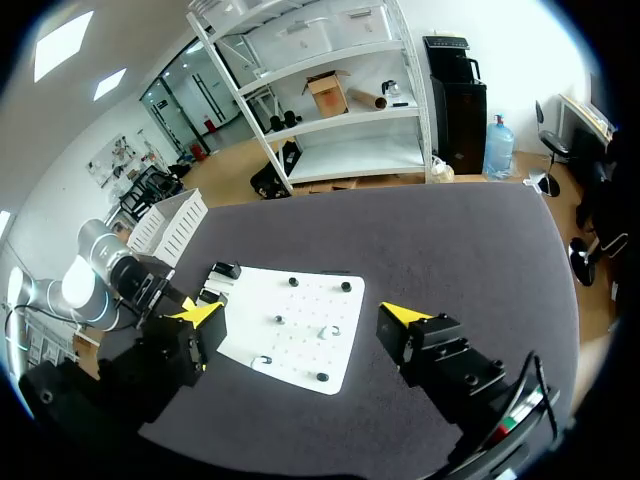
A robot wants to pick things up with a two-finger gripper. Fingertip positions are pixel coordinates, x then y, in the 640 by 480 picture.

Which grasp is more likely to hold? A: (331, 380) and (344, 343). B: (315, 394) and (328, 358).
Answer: B

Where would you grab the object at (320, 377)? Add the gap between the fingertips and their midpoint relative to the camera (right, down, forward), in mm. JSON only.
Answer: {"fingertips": [[318, 388], [330, 365]], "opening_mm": 32, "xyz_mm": [19, 168, 204]}

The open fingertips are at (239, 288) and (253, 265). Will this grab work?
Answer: No

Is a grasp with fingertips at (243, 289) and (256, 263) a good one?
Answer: No

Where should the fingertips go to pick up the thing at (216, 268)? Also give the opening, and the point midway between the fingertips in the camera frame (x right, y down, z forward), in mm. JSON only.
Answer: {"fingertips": [[227, 290], [238, 257]], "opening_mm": 69, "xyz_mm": [-135, 72, 362]}

